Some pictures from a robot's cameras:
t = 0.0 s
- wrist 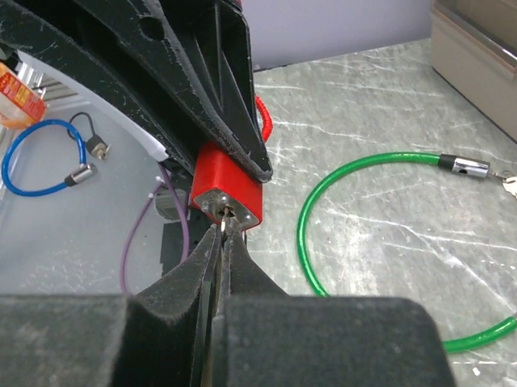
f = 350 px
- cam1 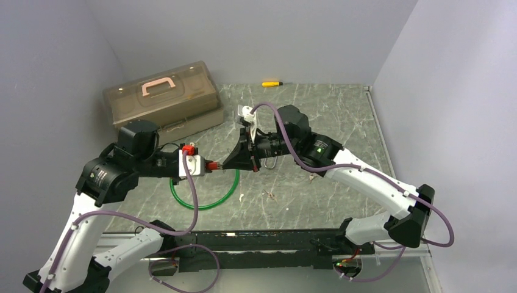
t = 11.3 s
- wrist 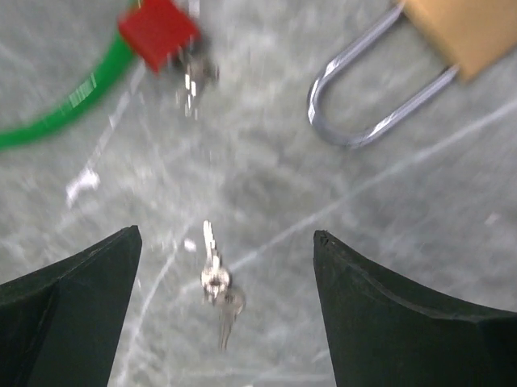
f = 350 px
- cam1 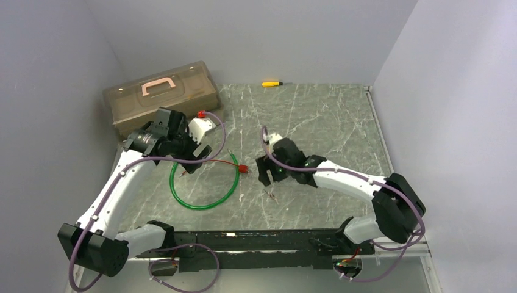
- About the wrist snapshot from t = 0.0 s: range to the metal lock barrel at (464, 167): 47.6 centimeters.
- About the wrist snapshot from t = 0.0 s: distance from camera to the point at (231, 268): 9.6 centimeters.
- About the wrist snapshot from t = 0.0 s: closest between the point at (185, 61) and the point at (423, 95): The point at (185, 61).
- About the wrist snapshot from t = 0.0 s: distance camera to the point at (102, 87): 13.7 centimeters.
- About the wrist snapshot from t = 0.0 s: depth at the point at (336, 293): 45.4 centimeters.
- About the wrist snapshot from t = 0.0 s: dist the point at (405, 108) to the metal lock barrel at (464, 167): 13.6 centimeters.
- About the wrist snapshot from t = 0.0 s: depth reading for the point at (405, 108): 56.0 centimeters.
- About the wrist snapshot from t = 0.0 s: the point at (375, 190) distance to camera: 50.7 centimeters.
